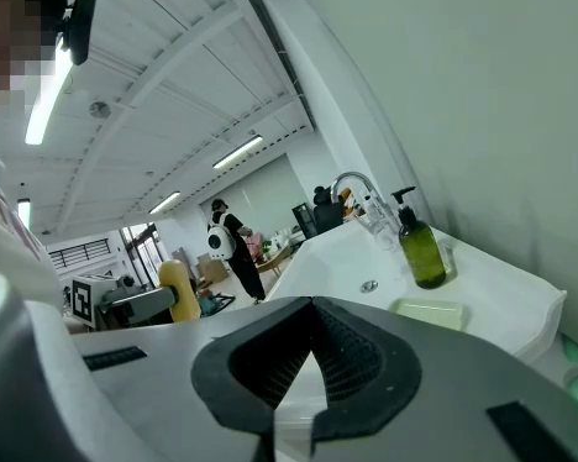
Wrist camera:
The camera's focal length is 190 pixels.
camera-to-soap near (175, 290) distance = 22 centimeters
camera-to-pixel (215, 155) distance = 390 centimeters
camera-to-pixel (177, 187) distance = 454 centimeters
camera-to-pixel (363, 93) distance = 69 centimeters
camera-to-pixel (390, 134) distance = 71 centimeters
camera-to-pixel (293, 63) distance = 157 centimeters
